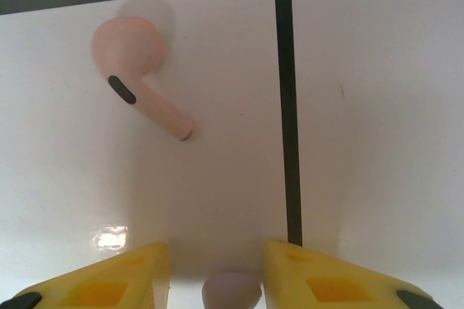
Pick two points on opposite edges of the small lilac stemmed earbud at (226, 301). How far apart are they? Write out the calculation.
Real span ≈ 1.6 cm
Edges: (203, 301), (258, 301)
Span in pixels = 258 − 203 = 55 px
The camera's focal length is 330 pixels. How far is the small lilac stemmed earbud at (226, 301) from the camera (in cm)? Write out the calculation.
Depth = focal length × real span / span in pixels = 330 × 1.6 / 55 = 9.6 cm
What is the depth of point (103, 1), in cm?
8.1
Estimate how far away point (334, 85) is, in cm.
8.1
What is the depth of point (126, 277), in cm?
7.1
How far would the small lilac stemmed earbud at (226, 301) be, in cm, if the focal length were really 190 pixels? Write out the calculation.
Depth = focal length × real span / span in pixels = 190 × 1.6 / 55 = 5.5 cm
